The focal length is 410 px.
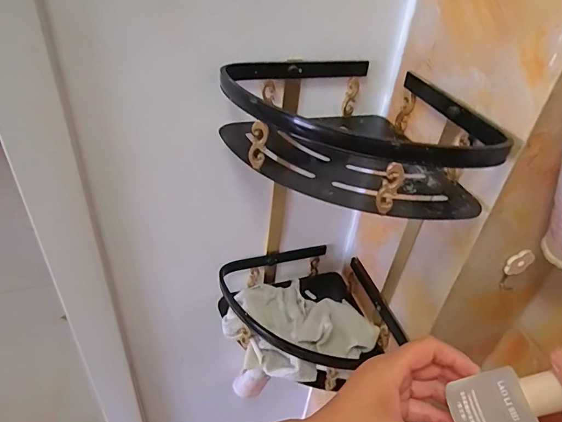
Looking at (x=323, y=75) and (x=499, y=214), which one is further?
(x=323, y=75)

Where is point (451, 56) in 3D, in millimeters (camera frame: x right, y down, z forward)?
(173, -156, 417)

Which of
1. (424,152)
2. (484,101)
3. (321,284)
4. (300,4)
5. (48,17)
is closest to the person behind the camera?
(424,152)

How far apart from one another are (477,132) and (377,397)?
0.25 meters

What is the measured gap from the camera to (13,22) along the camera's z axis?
1.830 ft

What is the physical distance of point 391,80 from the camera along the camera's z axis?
1.689ft

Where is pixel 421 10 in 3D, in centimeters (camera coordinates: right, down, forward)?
(15.3, -21.8, 44.7)

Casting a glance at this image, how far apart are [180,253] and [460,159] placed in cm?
50.5

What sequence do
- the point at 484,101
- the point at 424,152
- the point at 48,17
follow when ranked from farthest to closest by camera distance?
the point at 48,17 → the point at 484,101 → the point at 424,152

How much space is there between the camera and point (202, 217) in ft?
2.17

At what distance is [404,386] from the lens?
12.24 inches

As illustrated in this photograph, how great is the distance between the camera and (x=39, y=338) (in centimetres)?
171.5

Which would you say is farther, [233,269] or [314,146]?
[233,269]

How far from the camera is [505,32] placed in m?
0.35

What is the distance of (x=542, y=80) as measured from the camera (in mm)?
324

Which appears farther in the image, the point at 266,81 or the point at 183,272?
the point at 183,272

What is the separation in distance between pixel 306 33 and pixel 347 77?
69 mm

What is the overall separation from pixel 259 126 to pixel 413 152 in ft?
0.46

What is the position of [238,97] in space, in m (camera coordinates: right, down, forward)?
(-0.041, -0.109, 0.395)

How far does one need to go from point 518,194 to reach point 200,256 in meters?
0.48

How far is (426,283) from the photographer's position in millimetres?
509

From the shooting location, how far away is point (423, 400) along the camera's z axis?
33.2 cm

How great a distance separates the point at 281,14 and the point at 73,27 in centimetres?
27.6
